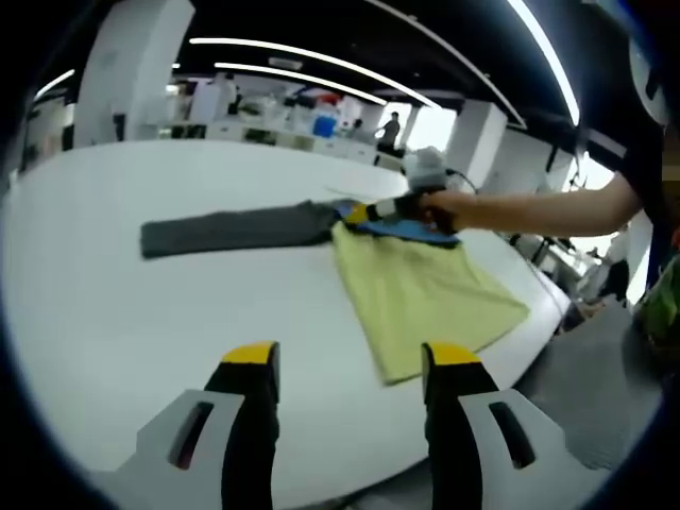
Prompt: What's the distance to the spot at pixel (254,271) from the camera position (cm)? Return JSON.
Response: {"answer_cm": 25.5}

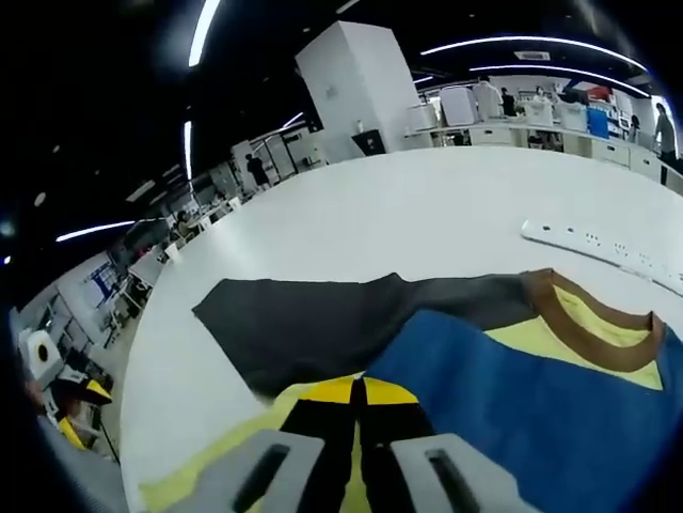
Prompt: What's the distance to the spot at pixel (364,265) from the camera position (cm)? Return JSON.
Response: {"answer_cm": 24.4}

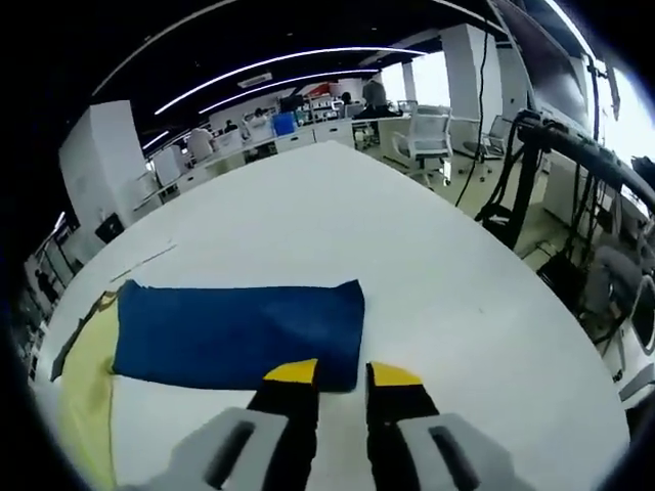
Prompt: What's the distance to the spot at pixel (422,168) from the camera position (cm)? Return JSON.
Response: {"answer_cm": 224.4}

